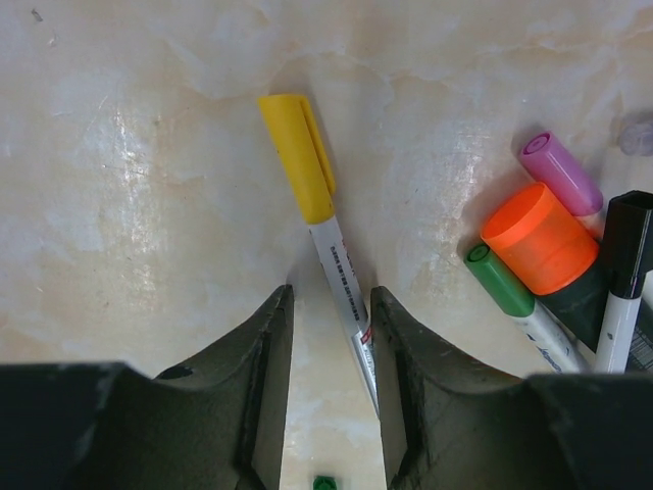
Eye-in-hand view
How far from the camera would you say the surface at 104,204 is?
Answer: Estimated at 13.7 centimeters.
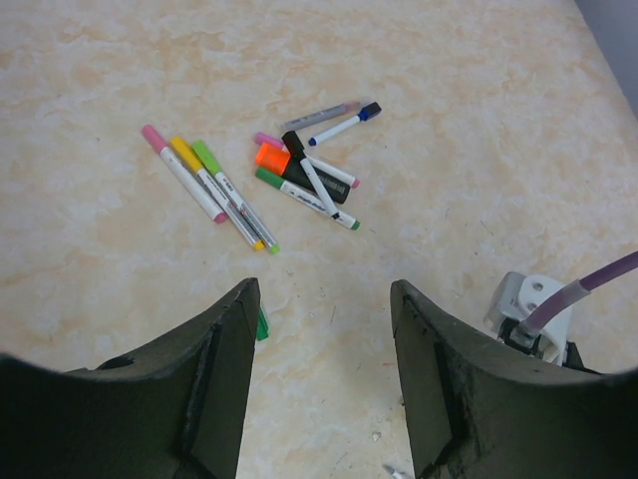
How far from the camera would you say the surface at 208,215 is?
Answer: Estimated at 38.3 centimeters.
